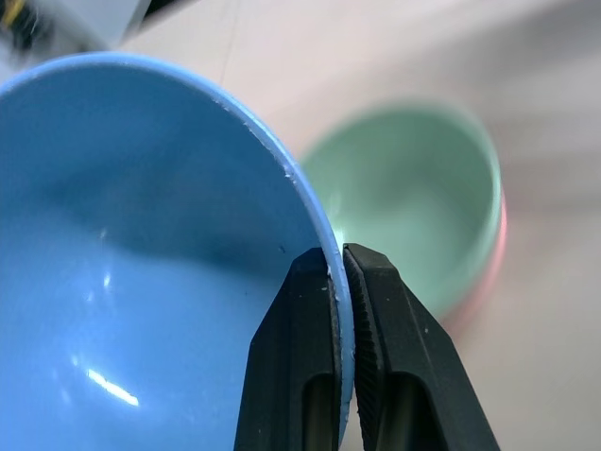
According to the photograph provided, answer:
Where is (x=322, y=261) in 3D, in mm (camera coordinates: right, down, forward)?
(5, 8, 79)

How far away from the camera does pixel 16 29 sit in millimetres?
527

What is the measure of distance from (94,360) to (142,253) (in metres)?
0.04

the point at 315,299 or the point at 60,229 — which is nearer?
the point at 315,299

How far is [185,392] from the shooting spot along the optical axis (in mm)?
128

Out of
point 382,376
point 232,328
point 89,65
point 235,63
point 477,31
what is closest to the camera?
point 382,376

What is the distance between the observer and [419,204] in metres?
0.24

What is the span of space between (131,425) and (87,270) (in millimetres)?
58

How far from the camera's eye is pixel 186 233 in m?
0.13

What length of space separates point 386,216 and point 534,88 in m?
0.14

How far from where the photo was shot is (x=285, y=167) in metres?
0.07

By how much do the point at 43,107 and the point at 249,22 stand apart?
1.636ft

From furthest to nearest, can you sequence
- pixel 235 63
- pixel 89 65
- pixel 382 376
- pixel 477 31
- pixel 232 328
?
pixel 235 63 > pixel 477 31 > pixel 232 328 > pixel 89 65 > pixel 382 376

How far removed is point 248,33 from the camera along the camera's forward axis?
20.09 inches

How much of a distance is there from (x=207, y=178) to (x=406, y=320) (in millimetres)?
75

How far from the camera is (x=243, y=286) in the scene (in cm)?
12.2

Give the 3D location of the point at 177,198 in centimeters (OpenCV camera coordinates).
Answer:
(-4.1, -0.9, 12.5)

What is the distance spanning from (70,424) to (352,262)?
0.12m

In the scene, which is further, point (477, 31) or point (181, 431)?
point (477, 31)

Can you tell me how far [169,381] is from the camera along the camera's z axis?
130 mm

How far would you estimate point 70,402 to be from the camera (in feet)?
0.44

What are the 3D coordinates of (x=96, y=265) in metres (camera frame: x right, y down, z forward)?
(-0.076, 0.015, 0.139)
